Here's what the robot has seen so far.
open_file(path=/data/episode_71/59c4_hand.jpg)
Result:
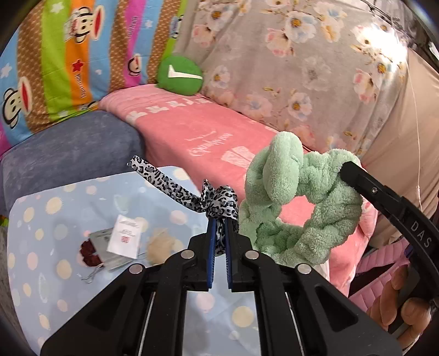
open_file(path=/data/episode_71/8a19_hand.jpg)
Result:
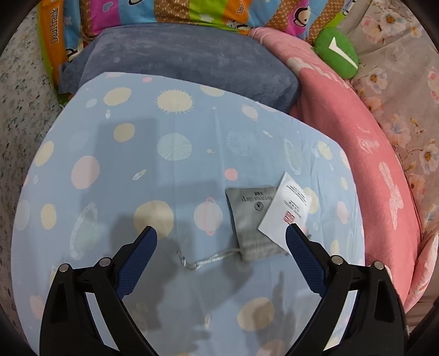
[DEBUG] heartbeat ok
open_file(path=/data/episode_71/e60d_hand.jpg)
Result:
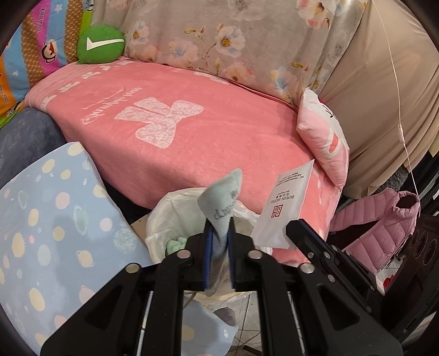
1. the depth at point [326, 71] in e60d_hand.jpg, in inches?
~22.8 inches
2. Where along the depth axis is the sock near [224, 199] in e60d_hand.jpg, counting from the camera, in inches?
~4.3 inches
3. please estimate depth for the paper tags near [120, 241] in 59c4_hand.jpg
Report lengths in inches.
~12.2 inches
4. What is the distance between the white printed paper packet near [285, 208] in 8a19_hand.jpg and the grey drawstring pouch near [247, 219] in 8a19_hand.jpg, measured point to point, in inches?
~2.5 inches
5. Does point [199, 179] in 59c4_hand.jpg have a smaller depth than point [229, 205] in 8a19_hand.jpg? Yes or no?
No
